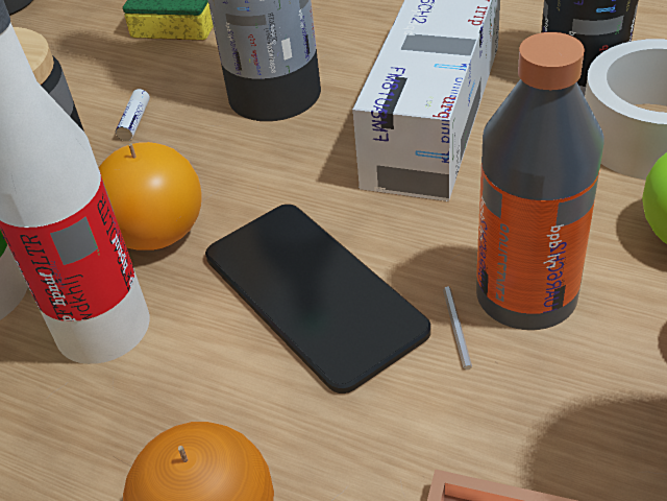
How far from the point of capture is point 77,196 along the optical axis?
1.495 feet

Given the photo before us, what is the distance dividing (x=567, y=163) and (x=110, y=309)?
267 mm

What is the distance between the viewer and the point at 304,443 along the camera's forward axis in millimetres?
484

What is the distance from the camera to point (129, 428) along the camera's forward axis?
1.641 ft

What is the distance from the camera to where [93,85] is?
753 millimetres

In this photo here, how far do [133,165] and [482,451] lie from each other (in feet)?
0.906

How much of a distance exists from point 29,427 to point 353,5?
0.483 meters

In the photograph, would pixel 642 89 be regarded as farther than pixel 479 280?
Yes

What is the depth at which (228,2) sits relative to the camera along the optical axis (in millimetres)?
625

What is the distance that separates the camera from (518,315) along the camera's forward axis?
51.9 centimetres

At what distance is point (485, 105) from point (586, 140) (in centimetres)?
24.9

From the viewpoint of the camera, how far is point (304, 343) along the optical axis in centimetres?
52.2

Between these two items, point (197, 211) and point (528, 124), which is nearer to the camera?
point (528, 124)

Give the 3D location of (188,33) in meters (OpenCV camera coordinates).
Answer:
(-0.129, -0.192, 0.784)

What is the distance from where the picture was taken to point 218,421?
19.63 inches

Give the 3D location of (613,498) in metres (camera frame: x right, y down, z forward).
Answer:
(0.140, 0.124, 0.446)

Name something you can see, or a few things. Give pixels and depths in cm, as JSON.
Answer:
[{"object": "phone", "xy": [318, 297], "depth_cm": 54.7}, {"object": "bottle", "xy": [45, 190], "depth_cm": 44.1}]
